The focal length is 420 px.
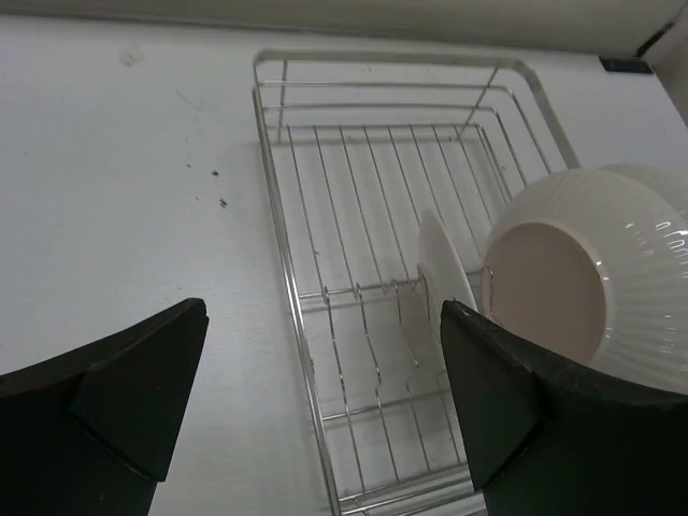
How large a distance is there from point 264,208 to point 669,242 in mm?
347

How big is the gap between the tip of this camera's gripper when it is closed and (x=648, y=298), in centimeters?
23.3

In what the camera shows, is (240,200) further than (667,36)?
No

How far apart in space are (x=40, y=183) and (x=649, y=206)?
0.51m

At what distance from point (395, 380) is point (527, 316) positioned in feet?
0.46

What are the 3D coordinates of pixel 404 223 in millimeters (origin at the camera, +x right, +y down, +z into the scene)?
(79, -45, 486)

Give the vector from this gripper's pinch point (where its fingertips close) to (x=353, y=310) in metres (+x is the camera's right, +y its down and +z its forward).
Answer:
(0.023, 0.032, 0.280)

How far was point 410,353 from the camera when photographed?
423mm

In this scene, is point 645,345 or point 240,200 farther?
point 240,200

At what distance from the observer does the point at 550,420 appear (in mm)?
72

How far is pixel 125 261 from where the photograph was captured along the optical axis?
396 millimetres

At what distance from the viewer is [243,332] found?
1.295 feet

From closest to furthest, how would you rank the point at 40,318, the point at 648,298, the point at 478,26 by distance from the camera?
the point at 648,298
the point at 40,318
the point at 478,26

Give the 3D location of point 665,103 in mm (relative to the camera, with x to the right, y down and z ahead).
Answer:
(556, -267, 703)

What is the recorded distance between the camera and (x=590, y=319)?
285mm

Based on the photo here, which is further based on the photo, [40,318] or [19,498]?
[40,318]

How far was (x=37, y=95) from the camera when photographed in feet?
1.46

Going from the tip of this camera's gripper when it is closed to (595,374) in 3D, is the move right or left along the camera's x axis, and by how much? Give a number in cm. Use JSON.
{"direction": "right", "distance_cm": 5.5}

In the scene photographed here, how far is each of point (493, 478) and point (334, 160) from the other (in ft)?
1.44

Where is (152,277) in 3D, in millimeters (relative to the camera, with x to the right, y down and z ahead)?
(-173, 15, 396)

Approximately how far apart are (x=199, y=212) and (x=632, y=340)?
1.260 ft

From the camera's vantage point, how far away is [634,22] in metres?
0.65

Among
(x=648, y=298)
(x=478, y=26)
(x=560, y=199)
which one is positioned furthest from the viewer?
(x=478, y=26)

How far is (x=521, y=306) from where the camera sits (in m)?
0.34

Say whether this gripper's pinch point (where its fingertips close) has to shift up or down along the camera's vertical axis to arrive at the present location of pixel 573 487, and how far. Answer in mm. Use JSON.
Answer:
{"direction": "down", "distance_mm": 20}

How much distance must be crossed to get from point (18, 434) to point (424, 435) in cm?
37.9

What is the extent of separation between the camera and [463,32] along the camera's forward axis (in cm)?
61.3
